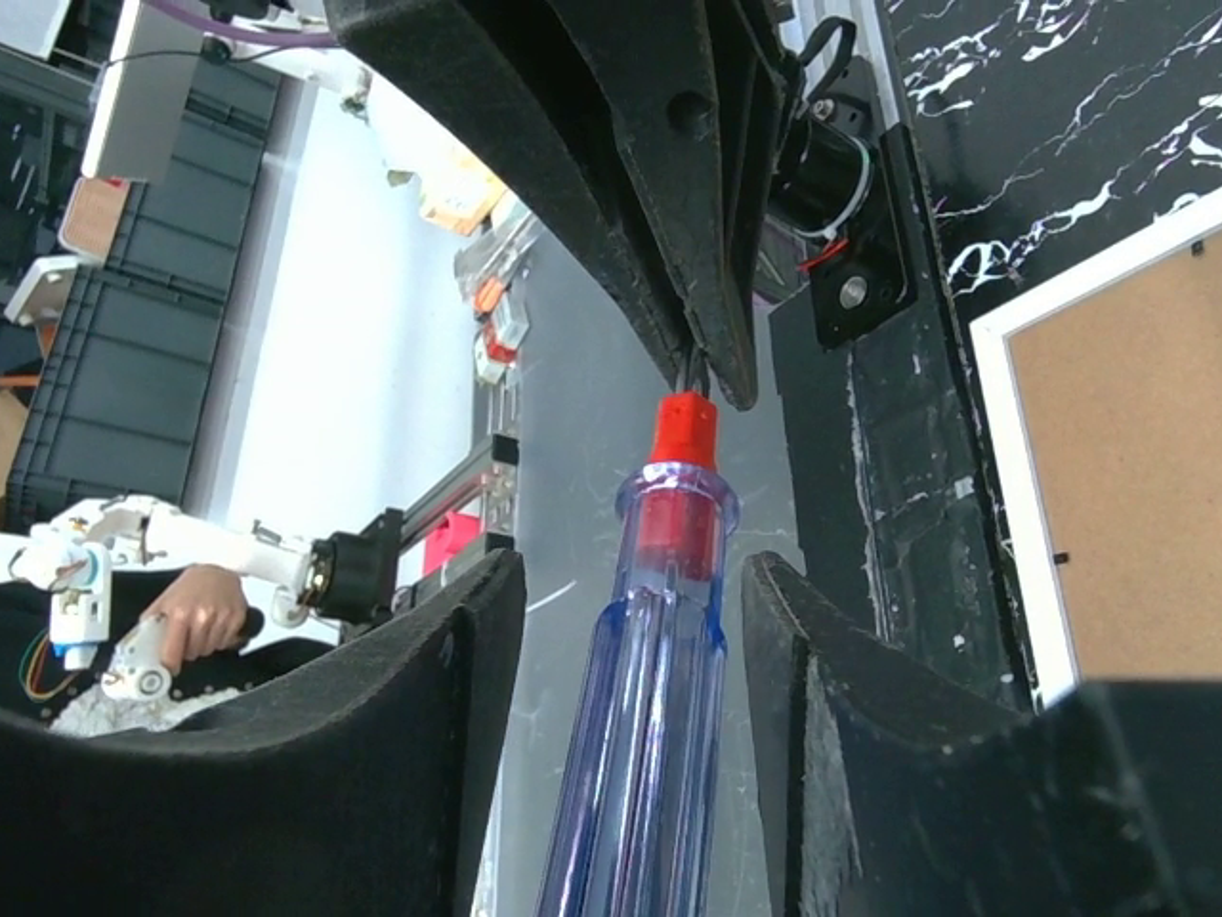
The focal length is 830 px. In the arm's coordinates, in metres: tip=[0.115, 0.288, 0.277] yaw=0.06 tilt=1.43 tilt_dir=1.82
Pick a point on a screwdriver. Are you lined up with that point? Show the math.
Screwdriver: pixel (627, 858)
Going straight down, the gripper lands at: (628, 564)
Offset right in the picture ≈ 0.013 m
Offset up in the picture ≈ -0.049 m
Picture right, in the arm's axes = (cos(yaw), sin(yaw)) = (cos(0.06), sin(0.06)) = (0.998, 0.060)
Picture up, in the arm's axes = (-sin(yaw), cos(yaw)) = (-0.060, 0.998)
Move = offset right × picture right + offset up × picture up = 0.013 × (0.998, 0.060) + (-0.049) × (-0.060, 0.998) = (0.016, -0.048) m
Target = tip + move = (0.115, 0.288) + (0.016, -0.048) = (0.131, 0.240) m
Length of the move = √(0.016² + (-0.048)²) = 0.051 m
Lined up (within 0.02 m)? 0.051 ≥ 0.02, so no
